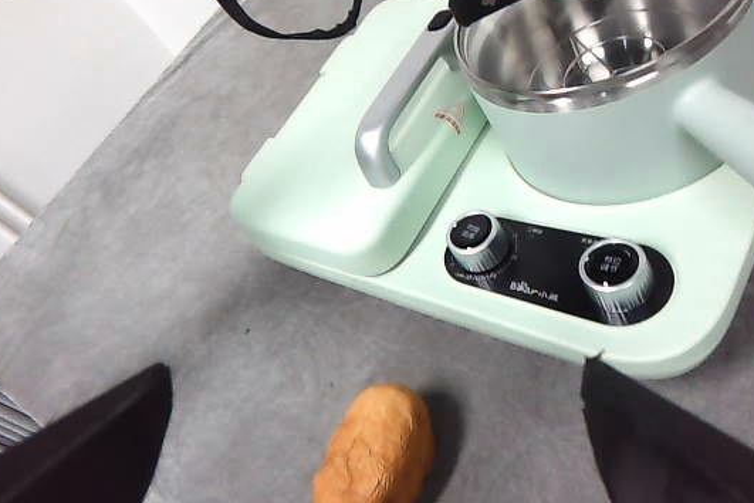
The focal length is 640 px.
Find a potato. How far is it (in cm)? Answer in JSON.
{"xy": [379, 456], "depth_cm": 35.7}
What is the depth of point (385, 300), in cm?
44.1
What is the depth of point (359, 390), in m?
0.446
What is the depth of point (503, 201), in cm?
40.6
